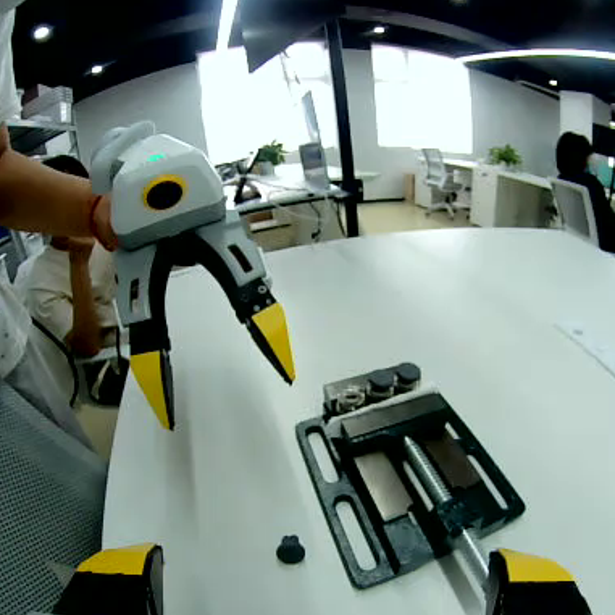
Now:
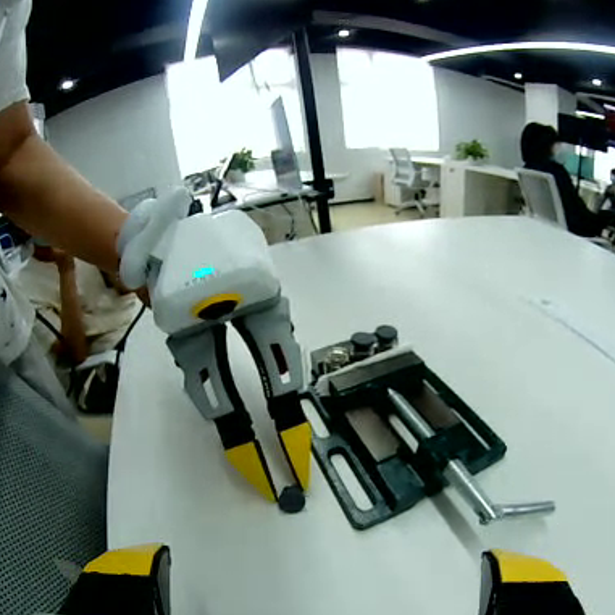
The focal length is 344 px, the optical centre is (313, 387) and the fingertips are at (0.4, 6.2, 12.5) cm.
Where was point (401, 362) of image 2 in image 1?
[422, 406]
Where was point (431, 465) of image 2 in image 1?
[443, 532]
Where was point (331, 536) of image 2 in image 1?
[331, 591]
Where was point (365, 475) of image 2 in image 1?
[371, 531]
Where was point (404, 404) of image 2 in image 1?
[420, 457]
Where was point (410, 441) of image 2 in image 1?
[424, 497]
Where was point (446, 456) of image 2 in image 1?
[459, 525]
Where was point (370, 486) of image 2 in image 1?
[375, 543]
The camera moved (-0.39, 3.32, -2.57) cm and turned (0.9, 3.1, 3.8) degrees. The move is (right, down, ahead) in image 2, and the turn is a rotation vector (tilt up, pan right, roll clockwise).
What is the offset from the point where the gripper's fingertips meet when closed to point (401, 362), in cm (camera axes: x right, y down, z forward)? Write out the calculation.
Match in image 1: (422, 406)
Lens distortion: small
Corrected for the turn = (422, 406) rotated by (-0.9, -3.1, -3.8) degrees = (403, 405)
Shift in y = 405 - 362 = 43 px
Pixels from centre = 405 - 387 = 18 px
Depth = (focal length * move down - pixels from centre * move ahead) / shift = (344 * 3.32 - 18 * (-2.57)) / 43 = (1142.08 - (-46.26)) / 43 = 1188.34 / 43 = 27.6 cm
Right of the camera ≈ 7.3 cm
Down from the camera ≈ -2.1 cm
From the fingertips = (right, down, depth) - fingertips = (7.3, -2.1, 27.6) - (0.4, 6.2, 12.5) = (6.9, -8.3, 15.1) cm
If I closed now, would that point be between the fingertips? no
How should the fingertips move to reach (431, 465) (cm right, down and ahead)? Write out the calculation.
Match in image 1: (443, 532)
Lens distortion: too large to triangulate
Depth by eye ≈ 20.8 cm
Right of the camera ≈ 7.6 cm
Down from the camera ≈ 5.0 cm
From the fingertips = (right, down, depth) - fingertips = (7.6, 5.0, 20.8) - (0.4, 6.2, 12.5) = (7.2, -1.2, 8.3) cm
If I closed now, would that point be between the fingertips? no
